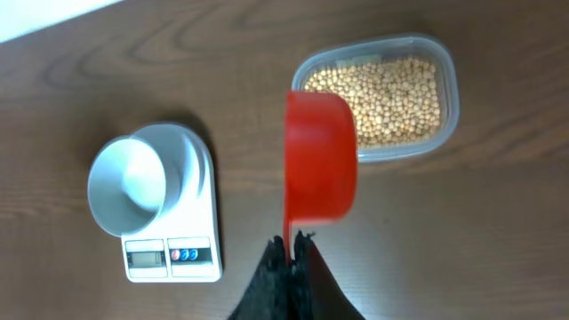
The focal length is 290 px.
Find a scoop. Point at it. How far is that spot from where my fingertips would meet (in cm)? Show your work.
Where the fingertips would meet: pixel (281, 264), depth ≈ 9.5 cm
Scoop: pixel (321, 151), depth ≈ 9.8 cm
Ahead = object depth − fingertip depth = 9.8 − 9.5 = 0.3 cm
Right of the fingertips ≈ 1.4 cm
Down from the fingertips ≈ -3.7 cm
Straight-line distance = √(ahead² + right² + down²) = √(0.3² + 1.4² + (-3.7)²) = 4.0 cm
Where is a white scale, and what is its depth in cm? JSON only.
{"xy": [171, 252], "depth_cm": 39.7}
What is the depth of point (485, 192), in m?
0.314
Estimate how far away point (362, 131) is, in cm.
30.7
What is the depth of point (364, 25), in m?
0.370
